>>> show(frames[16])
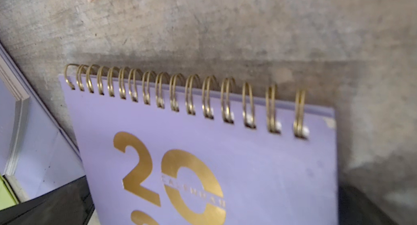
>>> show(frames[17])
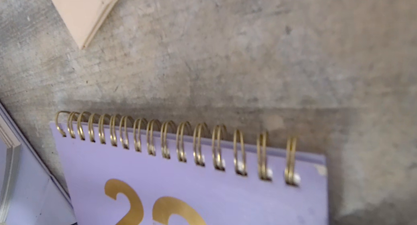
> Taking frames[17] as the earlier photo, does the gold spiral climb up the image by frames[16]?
yes
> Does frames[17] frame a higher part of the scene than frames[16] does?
yes
